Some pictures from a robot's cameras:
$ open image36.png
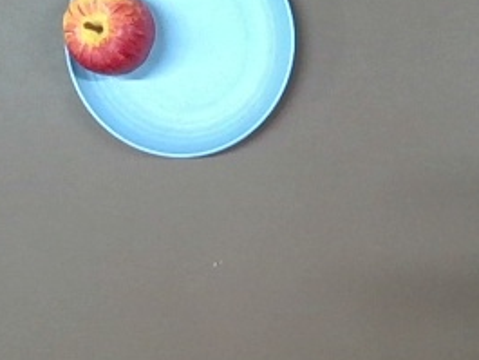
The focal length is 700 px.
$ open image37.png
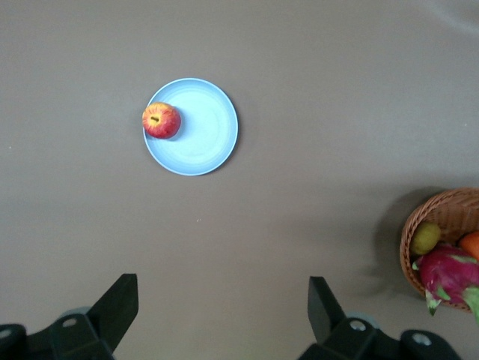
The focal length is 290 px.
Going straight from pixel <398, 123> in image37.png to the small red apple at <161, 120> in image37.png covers 49.1 cm.
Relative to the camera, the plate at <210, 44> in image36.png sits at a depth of 62.6 cm.
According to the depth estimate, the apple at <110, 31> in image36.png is 57.9 cm from the camera.
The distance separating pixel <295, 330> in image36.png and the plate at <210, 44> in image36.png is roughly 27.5 cm.
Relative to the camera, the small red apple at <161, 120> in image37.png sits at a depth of 56.7 cm.
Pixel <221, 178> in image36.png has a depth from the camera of 64.7 cm.
